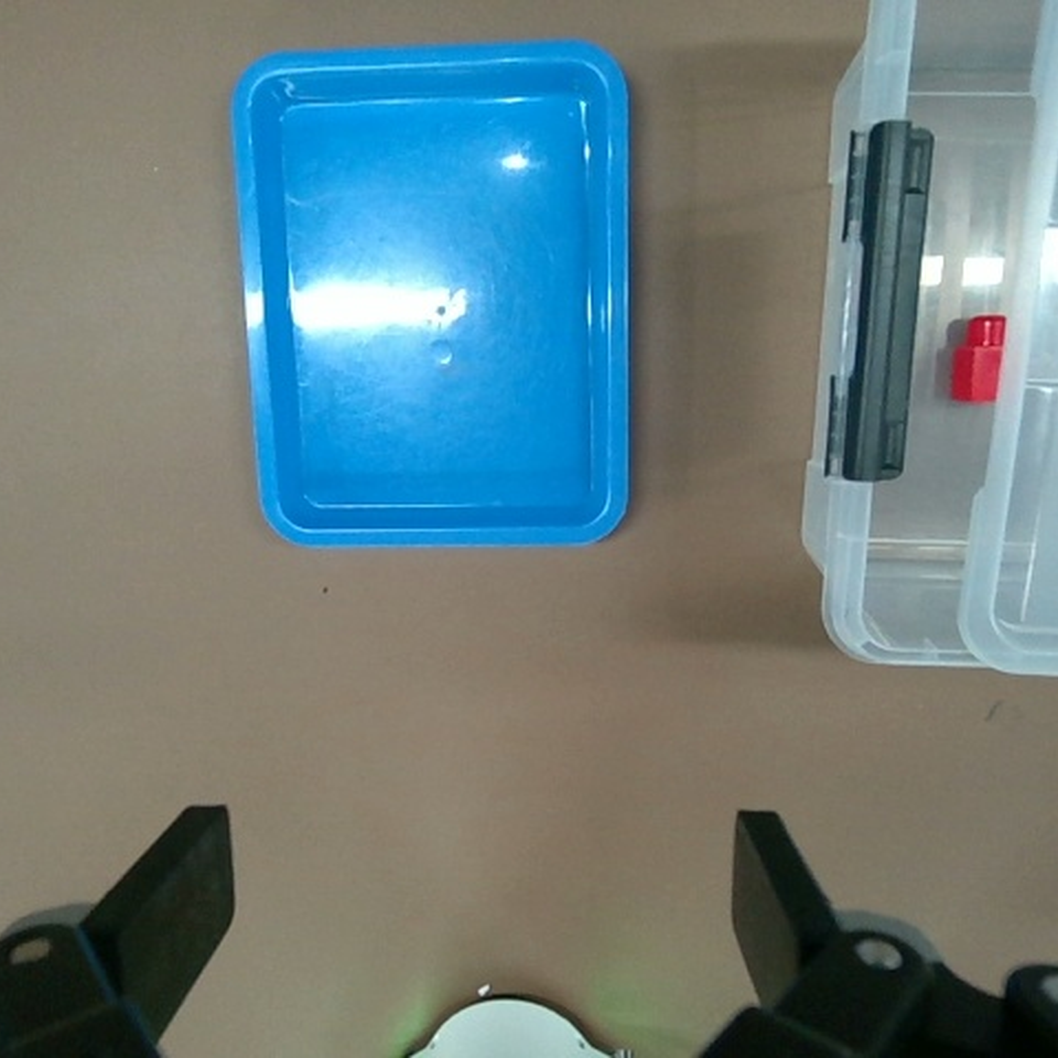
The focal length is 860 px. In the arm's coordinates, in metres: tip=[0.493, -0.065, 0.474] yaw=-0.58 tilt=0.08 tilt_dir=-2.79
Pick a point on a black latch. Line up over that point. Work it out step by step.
Black latch: at (889, 175)
Going straight down, the gripper lands at: (552, 528)
Error right in the image ≈ 0.177 m
Error up in the image ≈ 0.197 m
Image right, in the arm's axes = (cos(yaw), sin(yaw)) = (cos(-0.58), sin(-0.58)) = (0.836, -0.548)
Image up, in the arm's axes = (-sin(yaw), cos(yaw)) = (0.548, 0.836)
Move = error right * image right + error up * image up = 0.177 * (0.836, -0.548) + 0.197 * (0.548, 0.836) = (0.256, 0.068) m
New position = tip + move = (0.493, -0.065) + (0.256, 0.068) = (0.749, 0.003) m
Length of the move = sqrt(0.256^2 + 0.068^2) = 0.265 m
Lined up before the move (within 0.02 m)? 0.265 >= 0.02, so no
